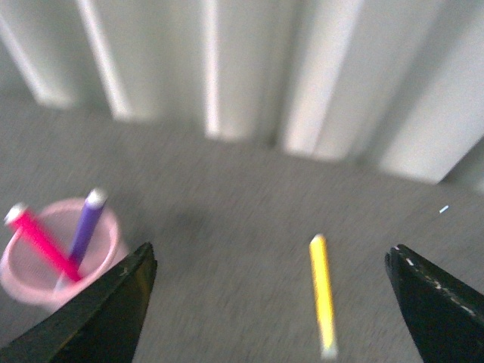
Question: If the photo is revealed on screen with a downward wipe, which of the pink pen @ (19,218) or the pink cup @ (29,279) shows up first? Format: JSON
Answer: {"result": "the pink pen"}

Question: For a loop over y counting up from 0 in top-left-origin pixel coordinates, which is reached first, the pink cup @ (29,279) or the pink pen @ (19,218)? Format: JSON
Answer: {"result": "the pink pen"}

